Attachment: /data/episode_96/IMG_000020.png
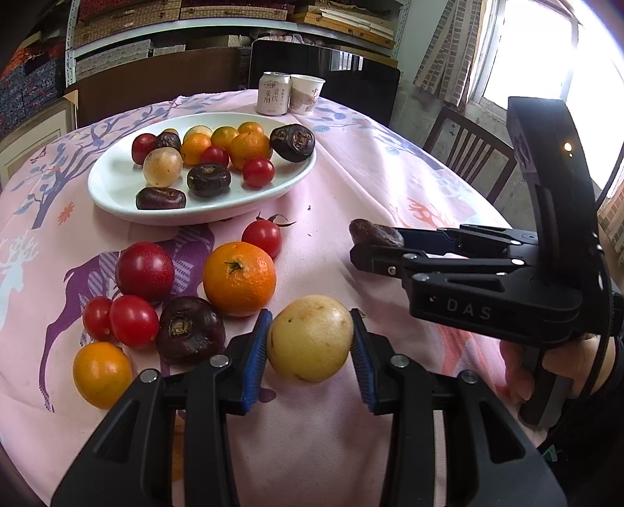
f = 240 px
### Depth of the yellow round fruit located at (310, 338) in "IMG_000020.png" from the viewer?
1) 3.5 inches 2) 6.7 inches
1

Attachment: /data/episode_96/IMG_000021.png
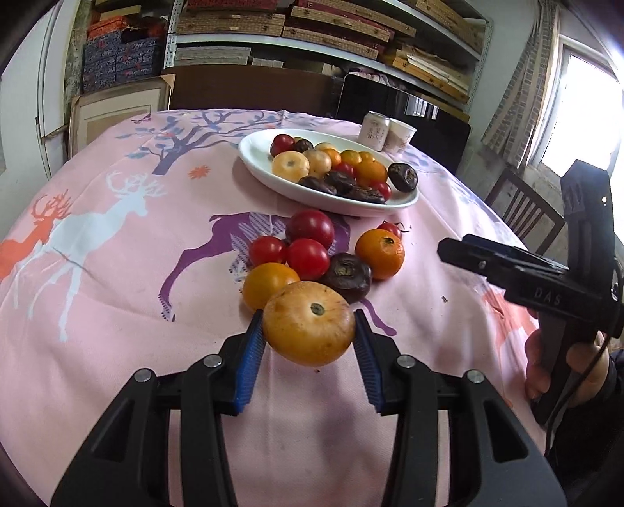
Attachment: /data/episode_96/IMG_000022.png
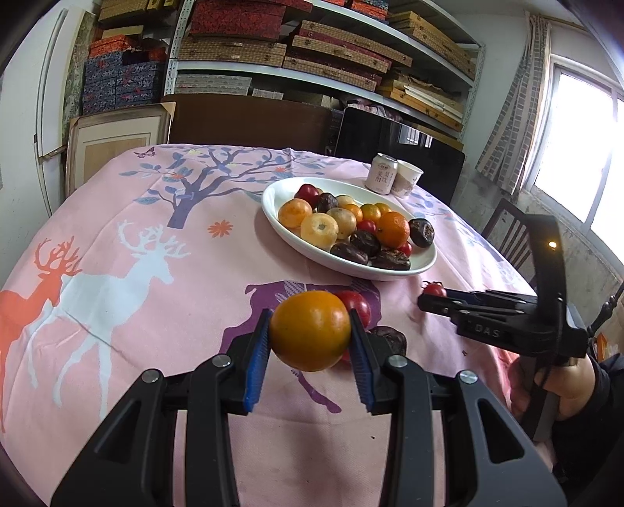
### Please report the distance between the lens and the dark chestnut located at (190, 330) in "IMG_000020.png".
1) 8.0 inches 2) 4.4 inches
2

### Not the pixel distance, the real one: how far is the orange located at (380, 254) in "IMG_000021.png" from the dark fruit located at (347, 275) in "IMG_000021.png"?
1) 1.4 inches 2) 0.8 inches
1

